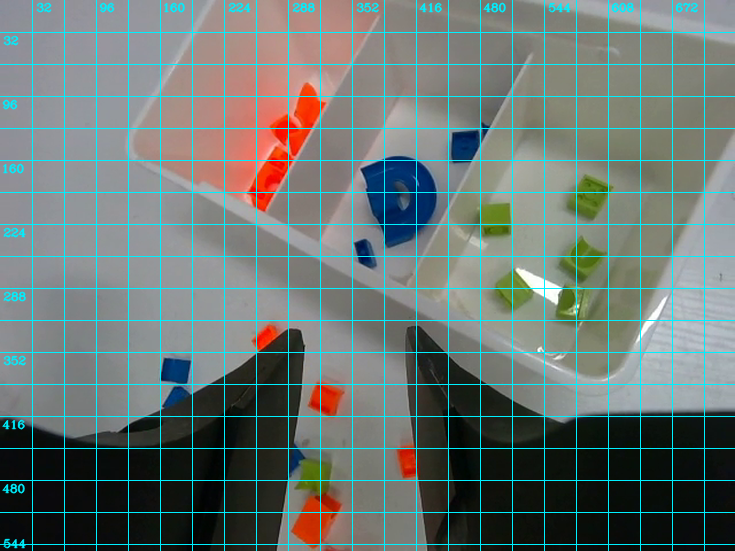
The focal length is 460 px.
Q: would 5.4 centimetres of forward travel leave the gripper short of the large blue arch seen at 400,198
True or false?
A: True
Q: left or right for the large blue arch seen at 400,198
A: Right
